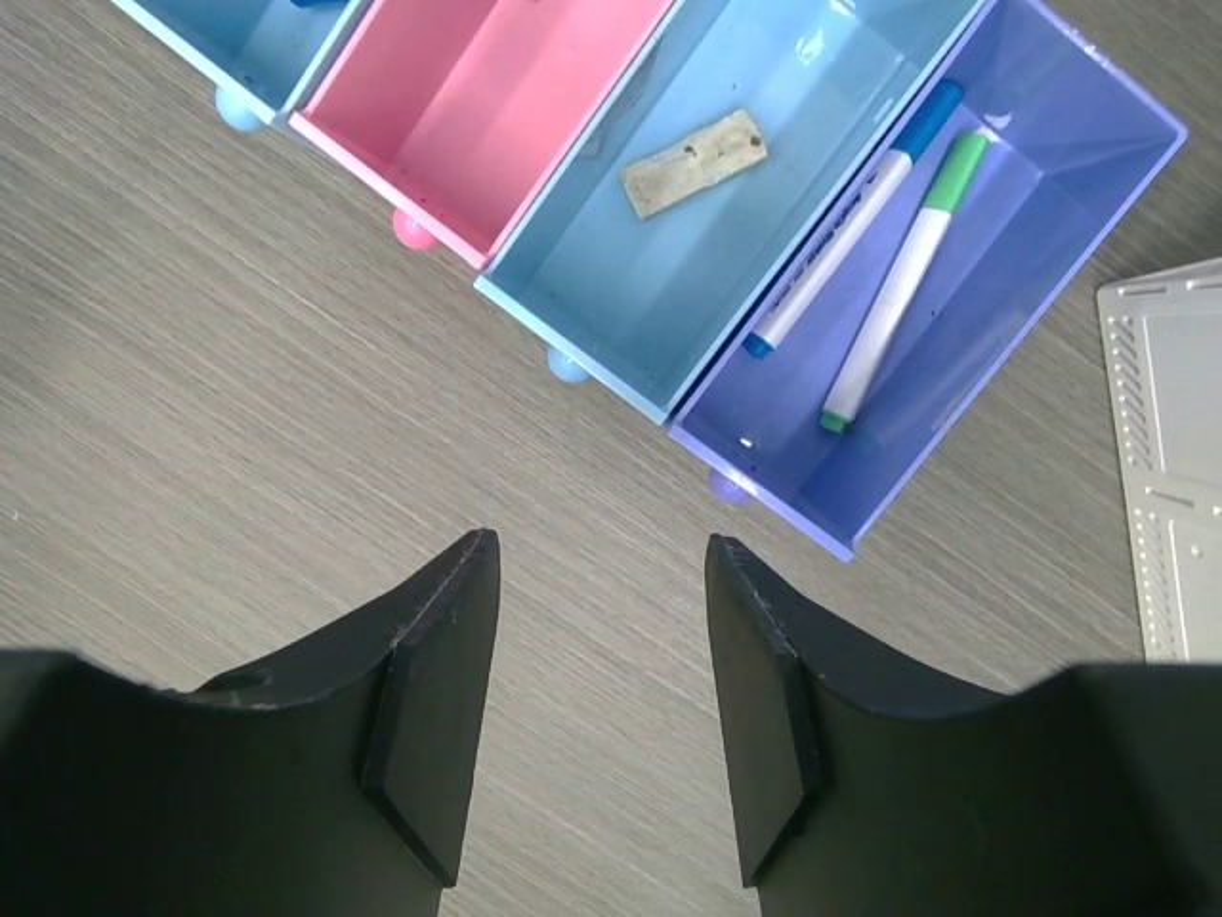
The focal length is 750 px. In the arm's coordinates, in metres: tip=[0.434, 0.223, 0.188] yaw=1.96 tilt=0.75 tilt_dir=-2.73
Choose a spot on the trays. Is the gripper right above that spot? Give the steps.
Trays: pixel (497, 96)
Where the gripper would land: (618, 451)
Gap right in the image ≈ -0.048 m
Gap up in the image ≈ 0.141 m
Image right, in the arm's axes = (cos(yaw), sin(yaw)) = (cos(1.96), sin(1.96)) = (-0.379, 0.925)
Image up, in the arm's axes = (-sin(yaw), cos(yaw)) = (-0.925, -0.379)
Move = gap right · image right + gap up · image up = -0.048 · (-0.379, 0.925) + 0.141 · (-0.925, -0.379) = (-0.112, -0.098) m
Target = tip + move = (0.434, 0.223) + (-0.112, -0.098) = (0.322, 0.125) m
Distance to move = √((-0.112)² + (-0.098)²) = 0.149 m
Lined up (within 0.02 m)? 0.149 ≥ 0.02, so no
